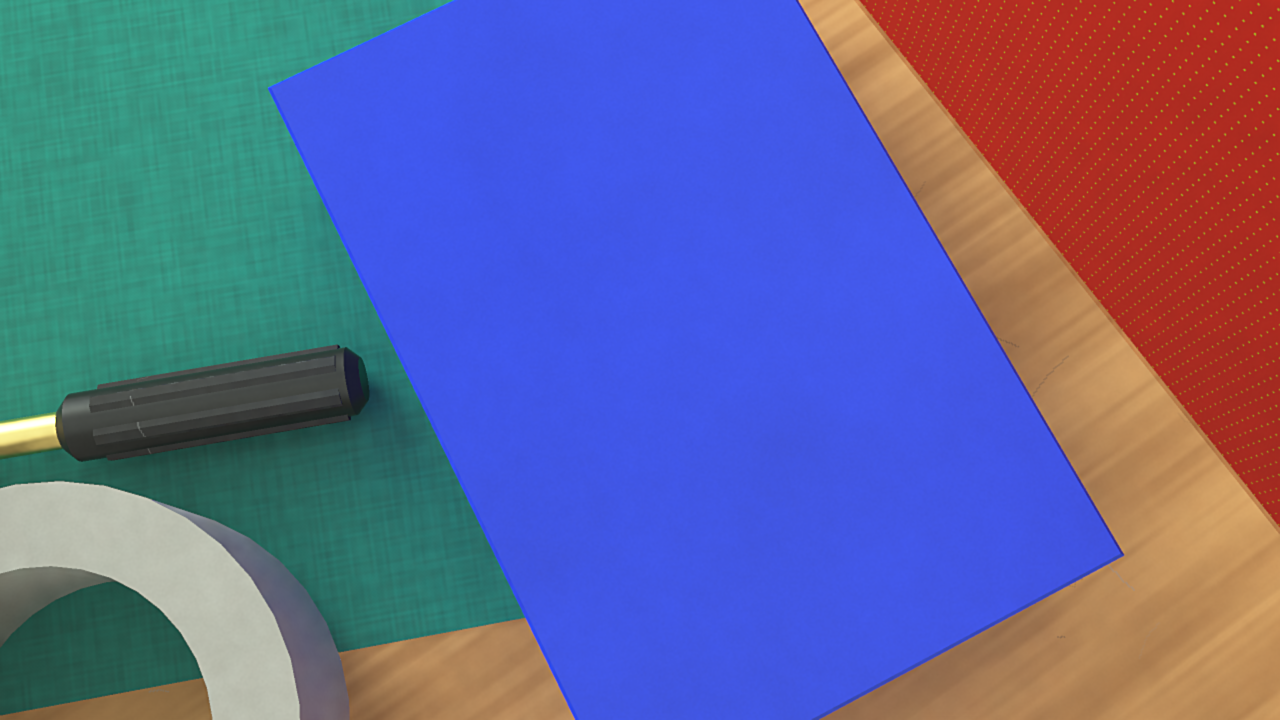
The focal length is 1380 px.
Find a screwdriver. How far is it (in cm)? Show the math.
Pixel: (197, 407)
Edge pixels: (176, 371), (188, 447)
Size in pixels = sqrt((188 - 176)^2 + (447 - 371)^2) = 77 px
True size ≈ 1.9 cm
Depth = focal length * true size / size in pixels = 1380 * 1.9 / 77 = 34.1 cm
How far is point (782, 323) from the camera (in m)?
0.297
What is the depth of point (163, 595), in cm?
29.4
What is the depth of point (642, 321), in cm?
29.8
